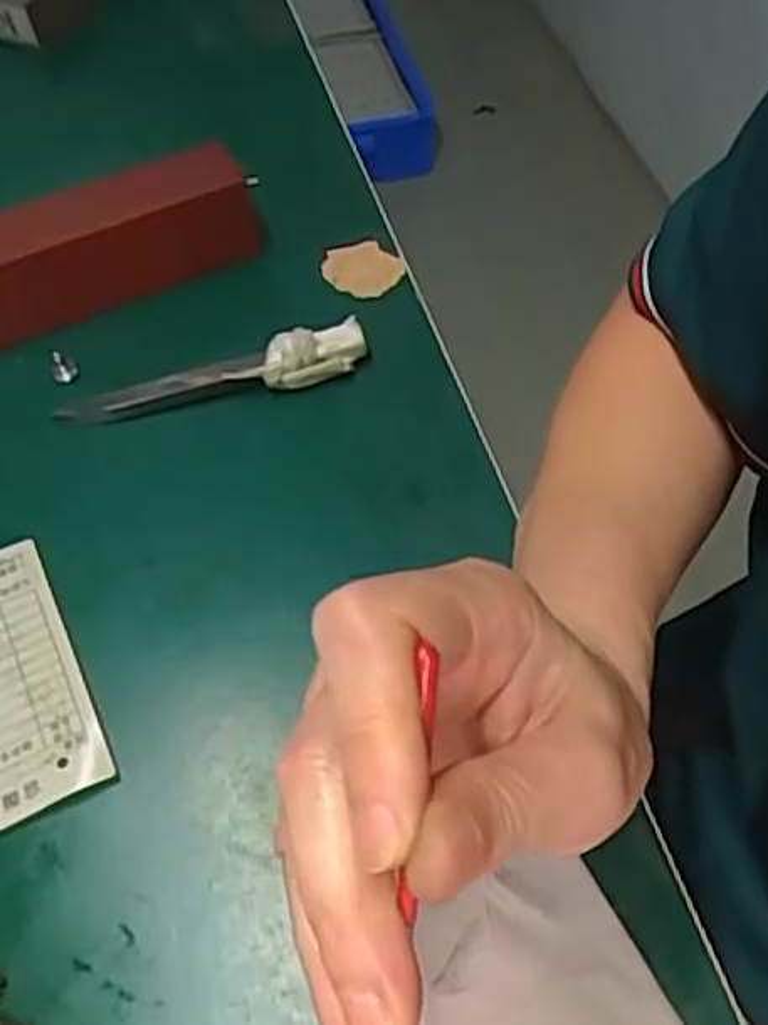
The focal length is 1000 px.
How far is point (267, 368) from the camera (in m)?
0.346
